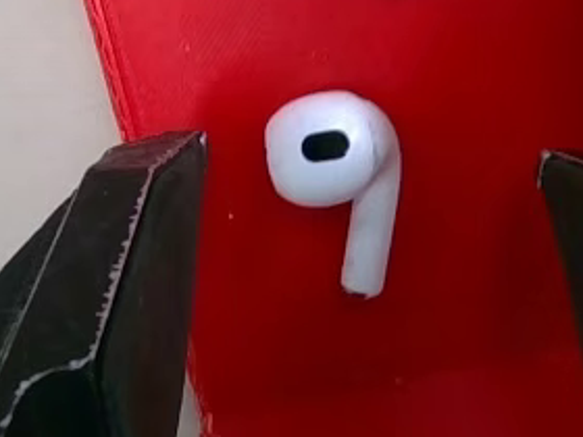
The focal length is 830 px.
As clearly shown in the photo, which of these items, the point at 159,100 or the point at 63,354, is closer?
the point at 63,354

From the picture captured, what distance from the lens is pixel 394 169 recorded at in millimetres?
116

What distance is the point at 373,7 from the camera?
0.374ft

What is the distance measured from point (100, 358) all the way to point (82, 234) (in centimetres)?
1.4

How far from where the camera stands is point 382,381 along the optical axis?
0.409 feet

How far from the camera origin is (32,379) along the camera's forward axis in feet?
0.203

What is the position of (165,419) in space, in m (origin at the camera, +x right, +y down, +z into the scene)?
(-0.012, 0.018, 0.079)

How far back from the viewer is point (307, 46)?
115 millimetres

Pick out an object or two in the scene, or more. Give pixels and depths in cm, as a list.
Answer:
- earbud (334, 161): 10.8 cm
- red tray (498, 9): 11.4 cm

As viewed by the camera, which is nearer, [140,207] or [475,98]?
[140,207]

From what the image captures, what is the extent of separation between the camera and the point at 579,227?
9.4cm

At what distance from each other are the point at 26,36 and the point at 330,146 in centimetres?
4.6

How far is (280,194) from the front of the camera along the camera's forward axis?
0.120 metres

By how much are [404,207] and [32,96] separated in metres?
0.056

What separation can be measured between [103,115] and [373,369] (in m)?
0.054

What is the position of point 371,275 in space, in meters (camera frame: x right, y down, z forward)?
(0.011, 0.008, 0.118)

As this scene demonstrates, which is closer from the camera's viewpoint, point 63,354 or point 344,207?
point 63,354

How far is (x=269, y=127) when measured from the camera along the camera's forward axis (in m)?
0.113
